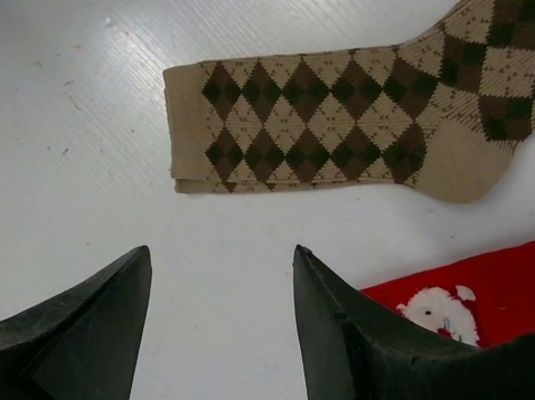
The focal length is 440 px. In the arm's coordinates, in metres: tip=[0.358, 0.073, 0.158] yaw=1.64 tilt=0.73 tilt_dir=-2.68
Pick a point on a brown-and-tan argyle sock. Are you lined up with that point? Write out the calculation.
Brown-and-tan argyle sock: pixel (430, 113)
Going straight down, the gripper lands at: (301, 188)
Gap right in the image ~ 0.071 m
Gap up in the image ~ 0.047 m
Image right, in the arm's axes = (cos(yaw), sin(yaw)) = (cos(1.64), sin(1.64)) = (-0.069, 0.998)
Image up, in the arm's axes = (-sin(yaw), cos(yaw)) = (-0.998, -0.069)
Move = gap right * image right + gap up * image up = 0.071 * (-0.069, 0.998) + 0.047 * (-0.998, -0.069) = (-0.052, 0.068) m
Goal = tip + move = (0.358, 0.073) + (-0.052, 0.068) = (0.306, 0.141) m
Length of the move = sqrt((-0.052)**2 + 0.068**2) = 0.086 m
Lined up (within 0.02 m)? 0.086 >= 0.02, so no
